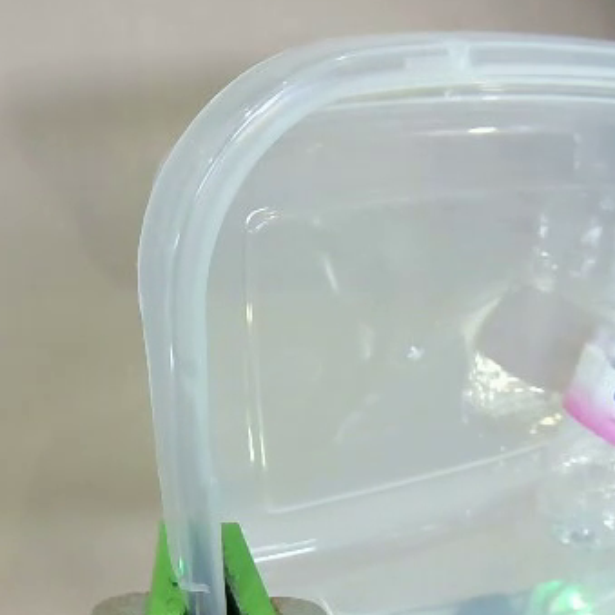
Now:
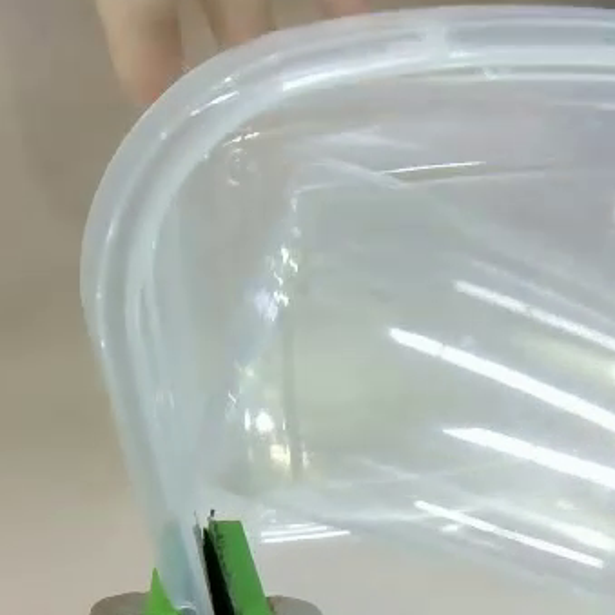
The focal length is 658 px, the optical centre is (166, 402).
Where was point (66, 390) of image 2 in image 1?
[65, 180]
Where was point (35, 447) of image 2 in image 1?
[32, 241]
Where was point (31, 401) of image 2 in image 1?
[32, 191]
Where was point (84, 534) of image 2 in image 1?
[75, 347]
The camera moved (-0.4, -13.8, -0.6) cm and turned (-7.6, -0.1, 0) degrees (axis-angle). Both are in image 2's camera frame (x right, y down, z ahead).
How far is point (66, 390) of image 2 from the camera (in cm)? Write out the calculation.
Match in image 1: (65, 180)
Lens distortion: too large to triangulate
Estimated depth ≈ 28.6 cm
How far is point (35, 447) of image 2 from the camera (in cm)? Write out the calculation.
Match in image 1: (32, 241)
Lens distortion: too large to triangulate
Estimated depth ≈ 30.0 cm
